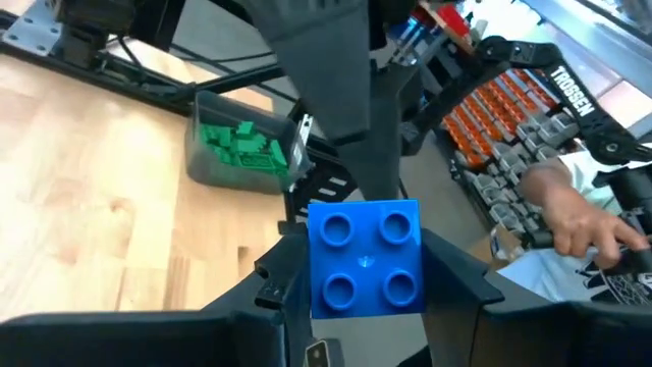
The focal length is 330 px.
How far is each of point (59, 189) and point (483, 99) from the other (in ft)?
14.988

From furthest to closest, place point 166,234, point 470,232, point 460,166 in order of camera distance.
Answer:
point 460,166 → point 470,232 → point 166,234

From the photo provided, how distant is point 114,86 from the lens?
1.727 ft

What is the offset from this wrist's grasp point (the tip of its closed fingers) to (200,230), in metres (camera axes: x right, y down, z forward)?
(-0.194, 0.044, 0.363)

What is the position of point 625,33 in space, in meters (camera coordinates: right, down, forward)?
(3.593, -1.859, 3.968)

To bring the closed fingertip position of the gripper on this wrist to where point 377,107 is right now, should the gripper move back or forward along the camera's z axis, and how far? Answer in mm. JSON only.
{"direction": "forward", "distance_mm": 43}

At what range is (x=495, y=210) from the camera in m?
3.688

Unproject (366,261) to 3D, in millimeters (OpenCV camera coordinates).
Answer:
(11, 21, 92)

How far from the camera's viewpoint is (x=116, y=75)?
1.752ft

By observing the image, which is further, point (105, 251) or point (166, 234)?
point (166, 234)

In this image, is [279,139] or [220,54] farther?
[220,54]

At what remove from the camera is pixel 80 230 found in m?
0.381

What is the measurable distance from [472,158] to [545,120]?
0.875 metres

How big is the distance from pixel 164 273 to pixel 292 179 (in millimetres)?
275

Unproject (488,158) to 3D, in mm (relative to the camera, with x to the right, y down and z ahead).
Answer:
(1951, -342, 4011)

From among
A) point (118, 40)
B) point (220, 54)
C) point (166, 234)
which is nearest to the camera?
point (166, 234)

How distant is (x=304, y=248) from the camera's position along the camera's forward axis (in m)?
0.087

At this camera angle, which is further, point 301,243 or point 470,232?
point 470,232

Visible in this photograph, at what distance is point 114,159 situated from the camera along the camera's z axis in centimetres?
46.1

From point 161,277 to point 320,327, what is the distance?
0.759 feet

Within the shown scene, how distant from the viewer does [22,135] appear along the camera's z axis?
0.408 metres

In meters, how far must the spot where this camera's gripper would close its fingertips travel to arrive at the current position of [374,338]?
1.611

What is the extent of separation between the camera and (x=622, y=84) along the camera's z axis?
3897 mm

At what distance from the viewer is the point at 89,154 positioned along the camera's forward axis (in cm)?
44.3

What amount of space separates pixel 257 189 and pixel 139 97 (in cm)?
24.9

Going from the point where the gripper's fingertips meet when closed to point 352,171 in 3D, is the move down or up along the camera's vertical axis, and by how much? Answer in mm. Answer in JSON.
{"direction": "up", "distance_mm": 25}
